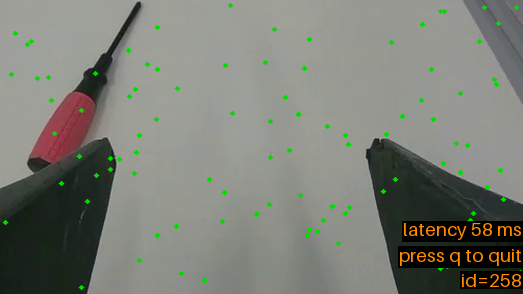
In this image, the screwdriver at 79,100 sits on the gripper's left.
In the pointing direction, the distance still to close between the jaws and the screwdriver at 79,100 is 97 mm.
